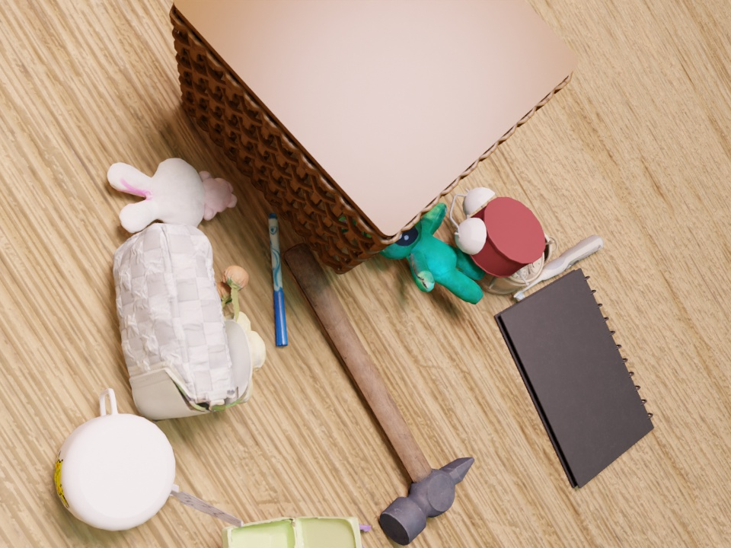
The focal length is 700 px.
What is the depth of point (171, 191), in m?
0.666
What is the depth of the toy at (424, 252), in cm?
78.4
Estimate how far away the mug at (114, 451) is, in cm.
59.3
